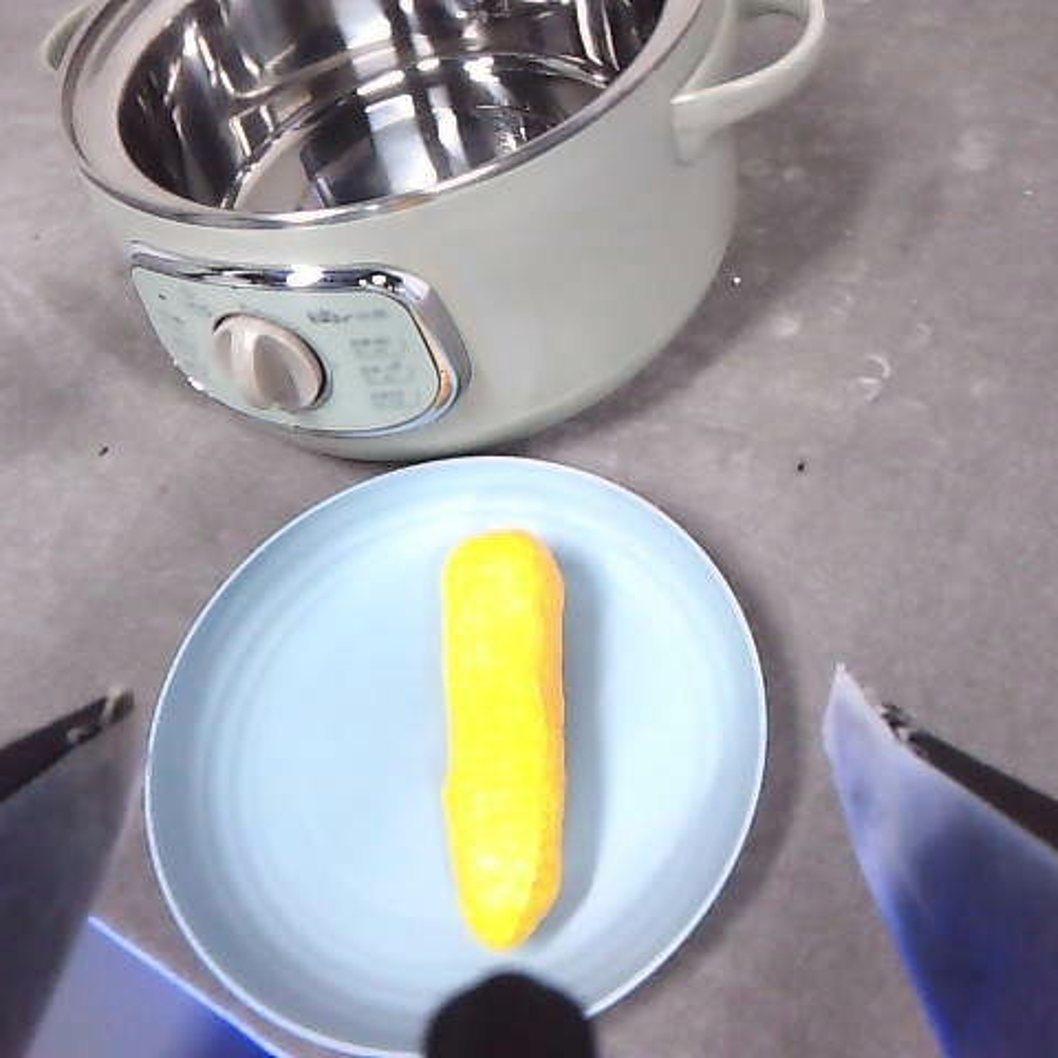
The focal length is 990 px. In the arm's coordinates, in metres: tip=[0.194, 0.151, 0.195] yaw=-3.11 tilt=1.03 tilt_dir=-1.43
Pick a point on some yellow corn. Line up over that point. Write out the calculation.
Yellow corn: pixel (503, 585)
Where the gripper would land: (602, 1017)
Error right in the image ≈ -0.021 m
Error up in the image ≈ 0.119 m
Image right, in the arm's axes = (cos(yaw), sin(yaw)) = (cos(-3.11), sin(-3.11)) = (-1.000, -0.032)
Image up, in the arm's axes = (-sin(yaw), cos(yaw)) = (0.032, -1.000)
Move = error right × image right + error up × image up = -0.021 × (-1.000, -0.032) + 0.119 × (0.032, -1.000) = (0.025, -0.118) m
Goal = tip + move = (0.194, 0.151) + (0.025, -0.118) = (0.219, 0.033) m
Length of the move = √(0.025² + (-0.118)²) = 0.121 m
Lined up to begin with (within 0.02 m)? 0.121 ≥ 0.02, so no
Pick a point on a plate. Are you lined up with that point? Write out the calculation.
Plate: pixel (296, 748)
Where the gripper would land: (602, 1017)
Error right in the image ≈ -0.099 m
Error up in the image ≈ 0.085 m
Image right, in the arm's axes = (cos(yaw), sin(yaw)) = (cos(-3.11), sin(-3.11)) = (-1.000, -0.032)
Image up, in the arm's axes = (-sin(yaw), cos(yaw)) = (0.032, -1.000)
Move = error right × image right + error up × image up = -0.099 × (-1.000, -0.032) + 0.085 × (0.032, -1.000) = (0.102, -0.082) m
Goal = tip + move = (0.194, 0.151) + (0.102, -0.082) = (0.296, 0.069) m
Length of the move = √(0.102² + (-0.082)²) = 0.131 m
Lined up (within 0.02 m)? 0.131 ≥ 0.02, so no
